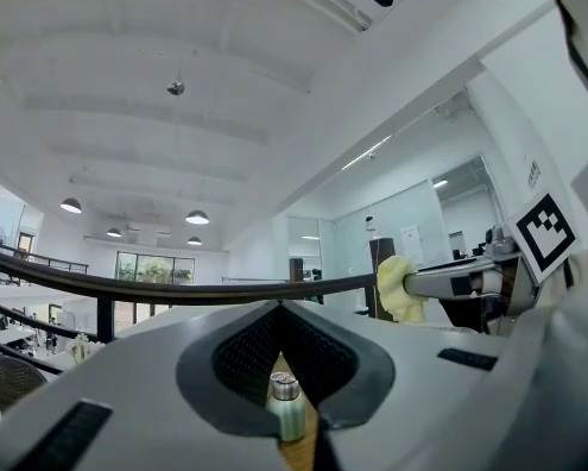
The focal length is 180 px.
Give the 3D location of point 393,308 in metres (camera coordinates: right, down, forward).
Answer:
(0.121, 0.091, 0.201)

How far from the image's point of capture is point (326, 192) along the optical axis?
197.91 inches

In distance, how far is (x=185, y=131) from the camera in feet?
9.55

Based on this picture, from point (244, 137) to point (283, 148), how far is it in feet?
3.37

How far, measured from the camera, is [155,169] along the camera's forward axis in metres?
3.75

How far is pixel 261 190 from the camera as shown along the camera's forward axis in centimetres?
386.2

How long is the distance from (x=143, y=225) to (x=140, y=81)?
5117mm

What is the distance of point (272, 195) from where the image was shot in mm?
3323

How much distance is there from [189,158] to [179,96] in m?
1.72

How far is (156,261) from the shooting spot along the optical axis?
5.90 meters

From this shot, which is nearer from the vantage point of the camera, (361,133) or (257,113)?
(361,133)

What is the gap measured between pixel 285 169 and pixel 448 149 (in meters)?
3.03

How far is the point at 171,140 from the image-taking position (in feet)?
10.05

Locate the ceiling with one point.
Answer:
[203, 50]

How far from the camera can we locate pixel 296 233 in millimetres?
4519

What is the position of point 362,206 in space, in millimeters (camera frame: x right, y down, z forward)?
(1637, -666, 4089)

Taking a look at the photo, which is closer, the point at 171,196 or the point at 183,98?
the point at 183,98

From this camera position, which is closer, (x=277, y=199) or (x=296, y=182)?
(x=296, y=182)
